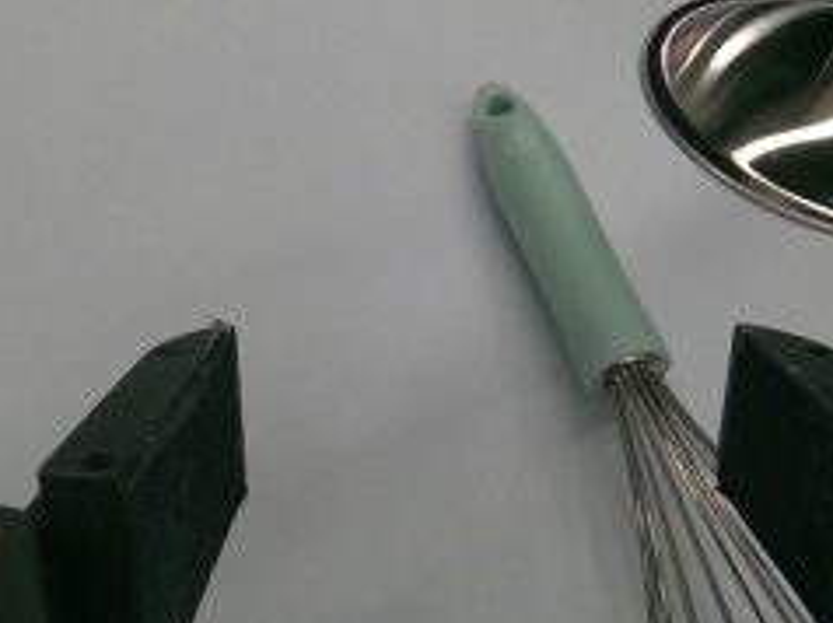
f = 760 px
Hit the teal handle sideways toward the nearest side edge of the frame. Which way is that, left or right?
=> Right.
For the longest reach from an image edge to the teal handle, should the arm enter from the right or left edge?
=> Left.
